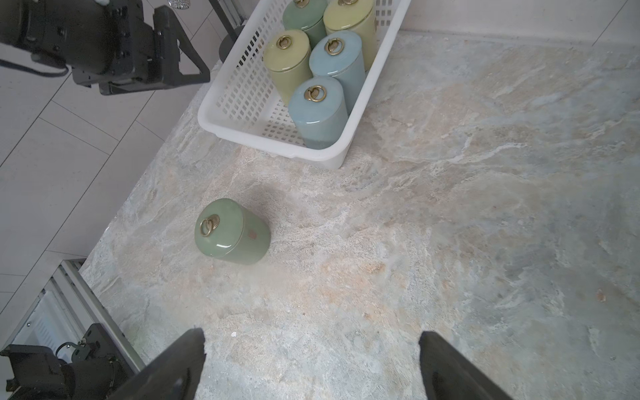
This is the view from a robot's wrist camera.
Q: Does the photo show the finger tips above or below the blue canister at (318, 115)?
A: Below
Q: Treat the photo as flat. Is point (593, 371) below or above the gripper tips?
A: Below
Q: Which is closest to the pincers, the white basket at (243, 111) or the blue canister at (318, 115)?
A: The blue canister
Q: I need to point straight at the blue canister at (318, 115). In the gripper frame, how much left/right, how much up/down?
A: Right: 0.8 cm / up: 5.8 cm
